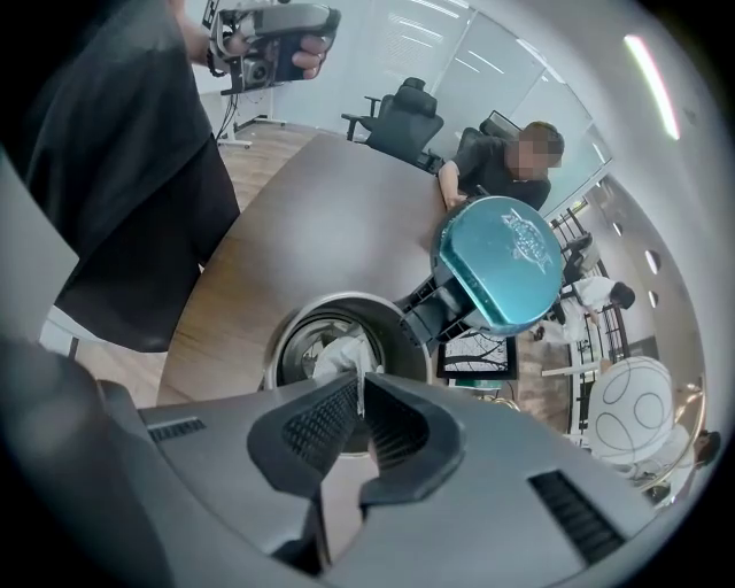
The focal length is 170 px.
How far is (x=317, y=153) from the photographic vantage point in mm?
492

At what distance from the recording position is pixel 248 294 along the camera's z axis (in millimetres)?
274

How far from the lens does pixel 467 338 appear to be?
11.33 inches

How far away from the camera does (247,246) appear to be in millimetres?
306

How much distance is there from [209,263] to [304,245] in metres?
0.197

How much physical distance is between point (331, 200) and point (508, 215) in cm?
42.2

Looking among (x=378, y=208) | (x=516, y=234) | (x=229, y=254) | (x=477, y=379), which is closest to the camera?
(x=516, y=234)

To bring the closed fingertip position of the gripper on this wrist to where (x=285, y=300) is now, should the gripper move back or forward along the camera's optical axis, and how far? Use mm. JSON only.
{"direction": "forward", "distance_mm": 184}

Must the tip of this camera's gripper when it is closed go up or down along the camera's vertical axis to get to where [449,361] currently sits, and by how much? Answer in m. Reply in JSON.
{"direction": "down", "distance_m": 0.084}

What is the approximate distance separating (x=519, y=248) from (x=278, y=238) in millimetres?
380

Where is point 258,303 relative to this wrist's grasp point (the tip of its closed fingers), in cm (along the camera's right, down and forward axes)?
(-17.6, -3.0, 16.8)

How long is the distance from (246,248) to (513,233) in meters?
0.396

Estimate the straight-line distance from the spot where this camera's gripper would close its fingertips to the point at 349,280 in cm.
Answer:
24.8

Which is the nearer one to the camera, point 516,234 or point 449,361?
point 516,234

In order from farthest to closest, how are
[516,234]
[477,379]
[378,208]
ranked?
[378,208], [477,379], [516,234]

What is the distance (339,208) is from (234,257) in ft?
0.876

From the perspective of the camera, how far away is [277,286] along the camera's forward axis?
0.971ft

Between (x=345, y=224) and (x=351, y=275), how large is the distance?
136 millimetres

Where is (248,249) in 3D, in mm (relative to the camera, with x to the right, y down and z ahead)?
(-231, -81, 305)

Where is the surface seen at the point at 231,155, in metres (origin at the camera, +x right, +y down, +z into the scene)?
(-1.579, -1.600, 1.437)

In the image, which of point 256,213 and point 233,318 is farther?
point 256,213

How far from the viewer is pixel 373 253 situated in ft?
1.269

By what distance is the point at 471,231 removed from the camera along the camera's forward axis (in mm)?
86

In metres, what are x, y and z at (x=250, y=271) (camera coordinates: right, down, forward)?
(-0.213, -0.035, 0.291)

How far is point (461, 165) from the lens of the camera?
646 millimetres

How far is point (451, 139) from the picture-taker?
73.78 inches
